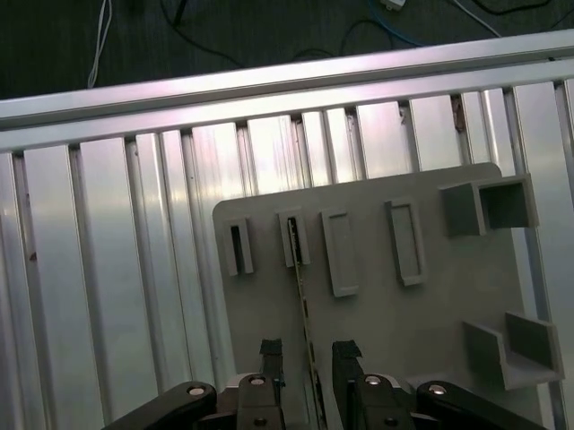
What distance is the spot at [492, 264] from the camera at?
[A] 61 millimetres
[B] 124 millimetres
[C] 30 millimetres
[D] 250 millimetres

[D]

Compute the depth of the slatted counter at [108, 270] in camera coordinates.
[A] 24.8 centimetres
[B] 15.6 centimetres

[A]

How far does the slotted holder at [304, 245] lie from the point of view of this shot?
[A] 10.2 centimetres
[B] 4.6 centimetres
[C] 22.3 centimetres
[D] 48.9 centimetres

[C]

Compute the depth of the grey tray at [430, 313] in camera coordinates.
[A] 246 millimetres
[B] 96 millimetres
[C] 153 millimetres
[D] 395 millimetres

[A]

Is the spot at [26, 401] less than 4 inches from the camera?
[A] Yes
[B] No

[B]

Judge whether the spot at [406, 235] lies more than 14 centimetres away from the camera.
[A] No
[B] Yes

[B]

